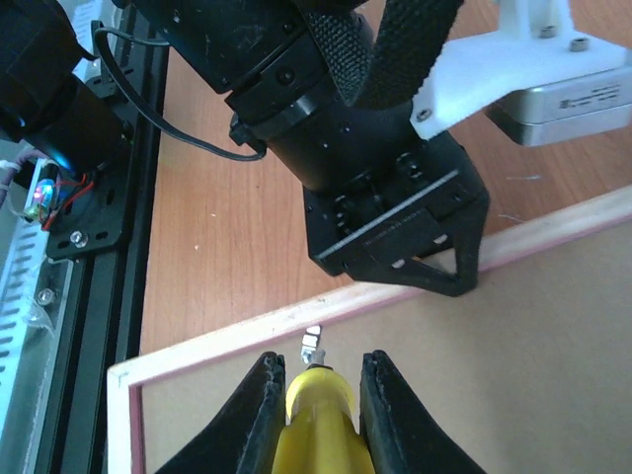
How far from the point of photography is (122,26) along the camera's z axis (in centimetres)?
42.9

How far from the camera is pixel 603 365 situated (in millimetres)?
191

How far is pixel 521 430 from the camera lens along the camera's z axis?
188 millimetres

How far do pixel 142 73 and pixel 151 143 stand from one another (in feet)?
0.291

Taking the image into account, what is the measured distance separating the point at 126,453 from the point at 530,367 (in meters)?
0.231

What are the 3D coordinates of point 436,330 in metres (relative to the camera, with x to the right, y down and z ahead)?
(0.069, 0.054, 0.218)

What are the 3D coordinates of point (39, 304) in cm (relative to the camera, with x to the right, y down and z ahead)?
(-21.3, 5.3, 29.4)

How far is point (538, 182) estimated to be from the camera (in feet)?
0.784

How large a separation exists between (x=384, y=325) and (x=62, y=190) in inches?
11.34

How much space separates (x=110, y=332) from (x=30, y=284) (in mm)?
94

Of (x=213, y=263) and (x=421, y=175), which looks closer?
(x=421, y=175)

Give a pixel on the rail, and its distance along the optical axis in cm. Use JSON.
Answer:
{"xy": [227, 341], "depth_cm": 24.2}

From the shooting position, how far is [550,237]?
8.77 inches

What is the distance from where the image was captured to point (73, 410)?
9.92 inches

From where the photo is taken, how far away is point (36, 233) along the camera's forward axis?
32.7cm

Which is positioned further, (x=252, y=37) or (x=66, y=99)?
(x=66, y=99)

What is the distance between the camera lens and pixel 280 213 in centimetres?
27.8

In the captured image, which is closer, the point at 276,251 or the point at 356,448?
the point at 356,448
